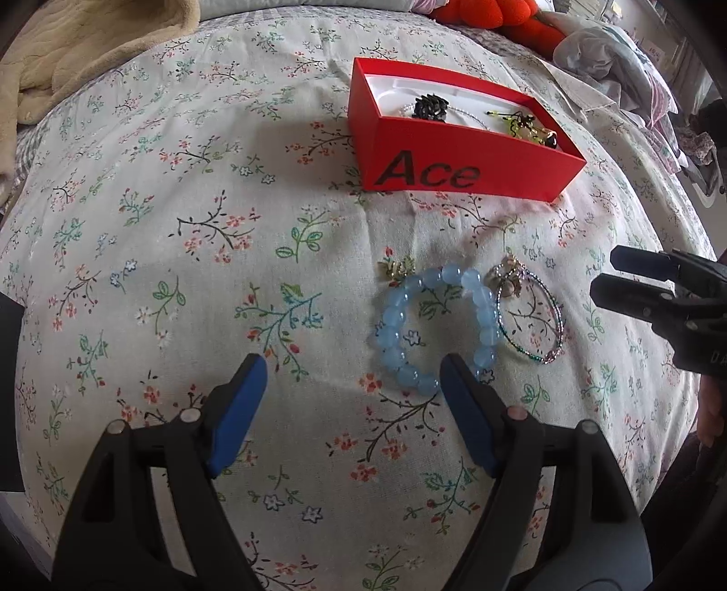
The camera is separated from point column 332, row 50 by 28.3 centimetres.
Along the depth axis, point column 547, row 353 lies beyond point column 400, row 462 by 2.2 centimetres.
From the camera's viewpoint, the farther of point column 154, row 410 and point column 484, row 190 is point column 484, row 190.
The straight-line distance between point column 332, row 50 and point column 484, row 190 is 30.1 centimetres.
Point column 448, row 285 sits 15.0 centimetres from the camera.
